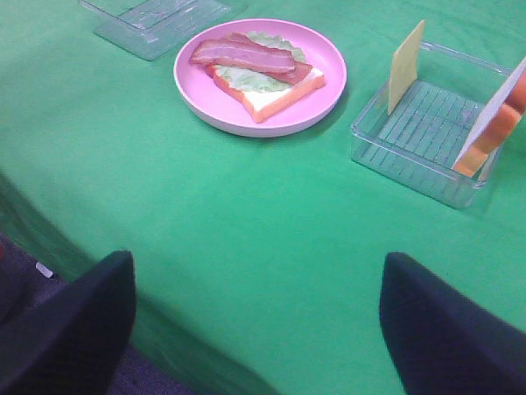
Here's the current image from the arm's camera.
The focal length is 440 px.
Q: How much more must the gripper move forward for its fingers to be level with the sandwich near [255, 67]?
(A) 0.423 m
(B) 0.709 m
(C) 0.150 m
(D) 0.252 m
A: (A) 0.423 m
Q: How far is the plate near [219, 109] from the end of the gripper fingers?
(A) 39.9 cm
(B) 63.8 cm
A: (A) 39.9 cm
